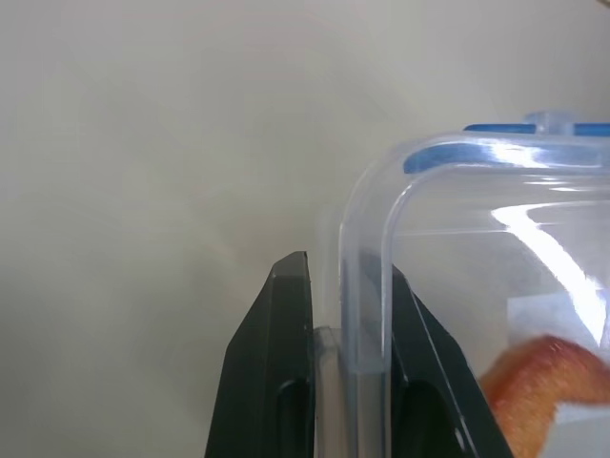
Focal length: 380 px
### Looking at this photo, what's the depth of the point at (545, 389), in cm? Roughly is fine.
11 centimetres

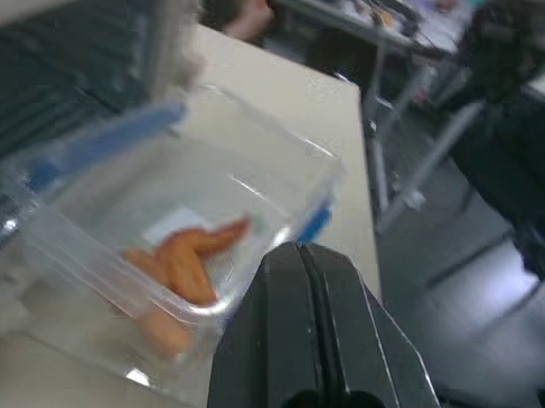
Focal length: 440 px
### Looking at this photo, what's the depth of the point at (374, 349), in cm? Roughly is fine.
6 centimetres

